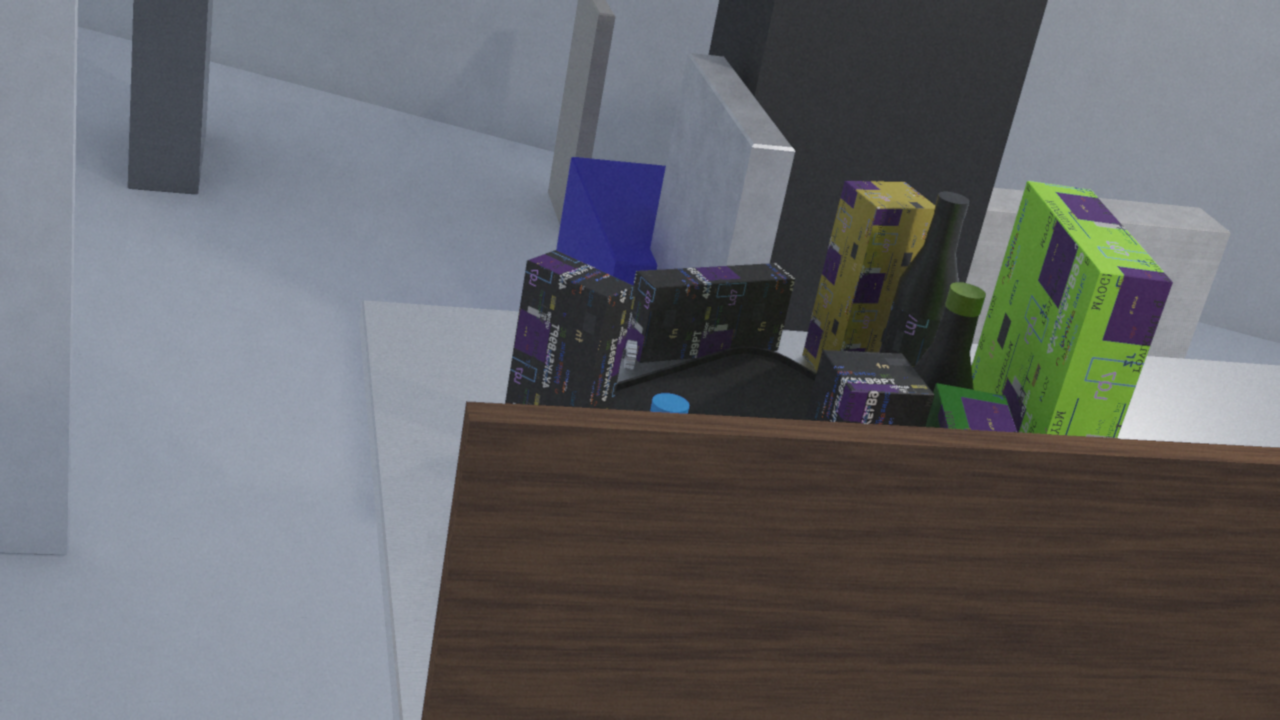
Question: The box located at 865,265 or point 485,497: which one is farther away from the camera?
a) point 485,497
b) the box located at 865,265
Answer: b)

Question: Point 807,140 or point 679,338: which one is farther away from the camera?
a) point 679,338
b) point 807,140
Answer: b)

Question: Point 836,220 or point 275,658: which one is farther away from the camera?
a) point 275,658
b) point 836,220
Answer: a)

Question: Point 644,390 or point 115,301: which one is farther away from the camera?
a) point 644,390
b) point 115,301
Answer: b)

